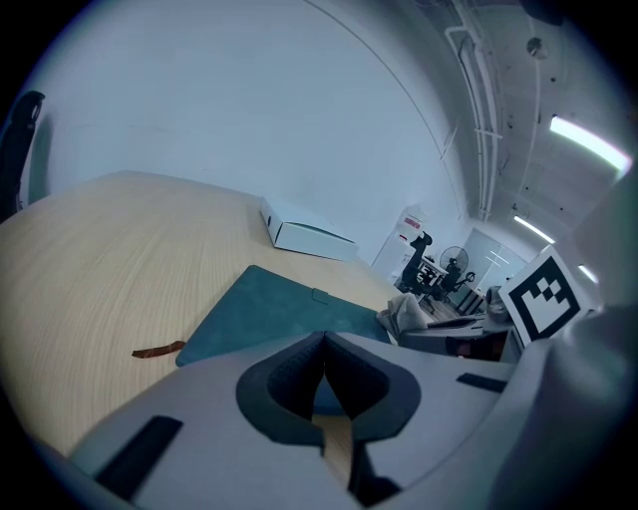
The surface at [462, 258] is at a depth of three hundred ten centimetres.
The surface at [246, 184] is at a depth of seventy-six centimetres.
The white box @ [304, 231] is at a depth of thirty-three centimetres.
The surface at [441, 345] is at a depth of twelve centimetres.
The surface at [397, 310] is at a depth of seventeen centimetres.
